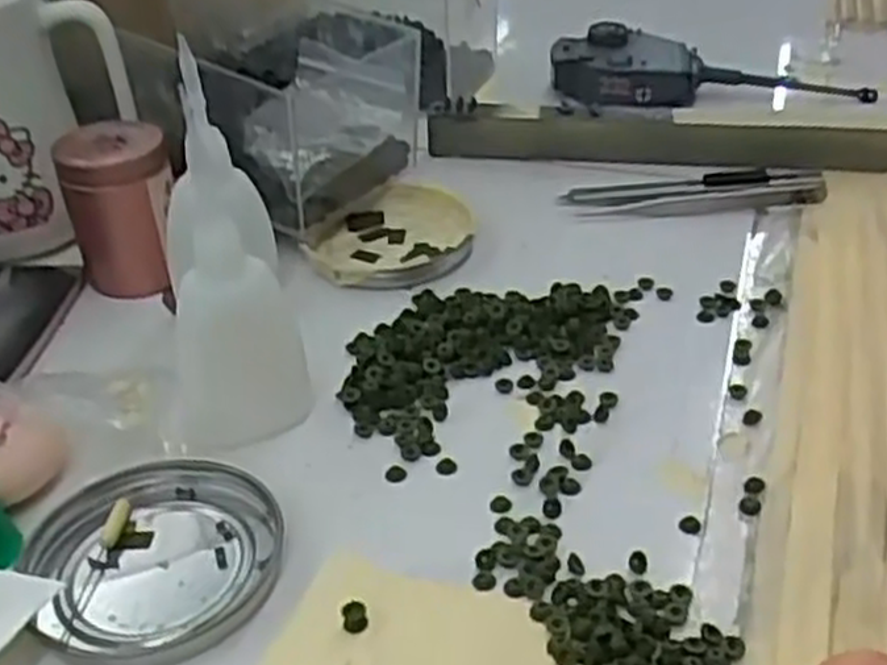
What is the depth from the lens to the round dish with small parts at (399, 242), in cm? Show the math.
Opposite edges: (328, 280), (464, 201)
Actual span parallel to the image plane ~ 7.3 cm
Apparent span = sqrt((464 - 328)**2 + (280 - 201)**2) = 157 px
Focal length ~ 1030 px
Depth = focal length * actual span / apparent span = 1030 * 7.3 / 157 = 47.9 cm
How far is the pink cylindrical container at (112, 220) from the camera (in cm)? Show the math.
Opposite edges: (100, 121), (145, 298)
Actual span parallel to the image plane ~ 7.8 cm
Apparent span = sqrt((145 - 100)**2 + (298 - 121)**2) = 183 px
Depth = focal length * actual span / apparent span = 1030 * 7.8 / 183 = 43.9 cm
